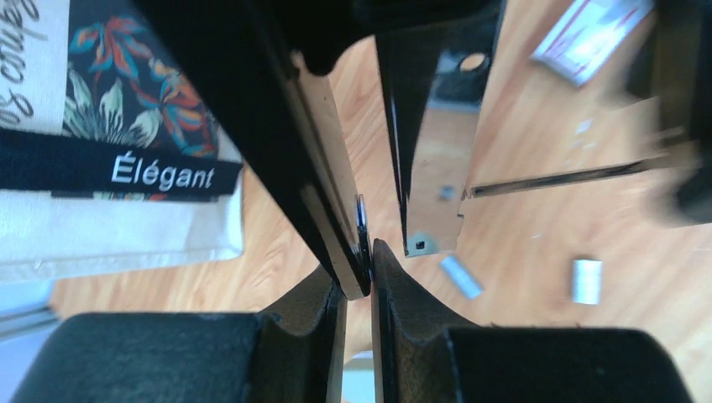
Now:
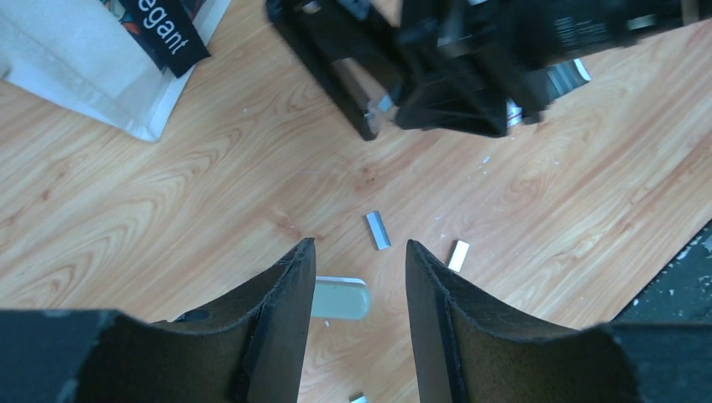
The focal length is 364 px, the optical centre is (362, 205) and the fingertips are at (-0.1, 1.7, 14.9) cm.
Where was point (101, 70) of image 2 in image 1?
[157, 239]
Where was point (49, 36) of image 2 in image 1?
[100, 247]
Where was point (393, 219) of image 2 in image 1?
[475, 256]
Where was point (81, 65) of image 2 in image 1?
[138, 246]
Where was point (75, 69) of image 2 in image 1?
[137, 251]
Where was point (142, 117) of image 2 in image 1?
[220, 241]
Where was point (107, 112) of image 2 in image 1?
[183, 260]
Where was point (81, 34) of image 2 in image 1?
[122, 229]
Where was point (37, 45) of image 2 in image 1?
[95, 259]
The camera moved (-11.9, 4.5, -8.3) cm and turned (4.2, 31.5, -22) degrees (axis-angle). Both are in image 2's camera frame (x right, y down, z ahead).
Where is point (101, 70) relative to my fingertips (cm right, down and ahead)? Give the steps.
In image 1: (157, 239)
Lens distortion: small
Without the rotation = (157, 239) rotated by (-4.2, -31.5, 22) degrees = (-288, 102)
Parallax in x = -288 - 101 = -389 px
Pixels from centre = -288 - 362 = -650 px
Depth = (focal length * move right - pixels from centre * move ahead) / parallax = (364 * (-11.9) - (-650) * (-8.3)) / (-389) = (-4331.6 - 5395) / (-389) = -9726.6 / (-389) = 25.0 cm
Right of the camera: about -18.2 cm
Down from the camera: about -9.3 cm
From the fingertips = (right, down, depth) - fingertips = (-18.2, -9.3, 25.0) - (-0.1, 1.7, 14.9) = (-18.1, -11.0, 10.1) cm
Would closing now pinch that exact spot? no
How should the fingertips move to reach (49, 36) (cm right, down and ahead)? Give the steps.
In image 1: (100, 247)
Lens distortion: small
Without the rotation = (100, 247) rotated by (-4.2, -31.5, 22) degrees = (-499, 55)
Parallax in x = -499 - 49 = -548 px
Pixels from centre = -499 - 362 = -861 px
Depth = (focal length * move right - pixels from centre * move ahead) / parallax = (364 * (-11.9) - (-861) * (-8.3)) / (-548) = (-4331.6 - 7146.3) / (-548) = -11477.9 / (-548) = 20.9 cm
Right of the camera: about -18.2 cm
Down from the camera: about -9.9 cm
From the fingertips = (right, down, depth) - fingertips = (-18.2, -9.9, 20.9) - (-0.1, 1.7, 14.9) = (-18.1, -11.6, 6.0) cm
Would closing now pinch that exact spot? no
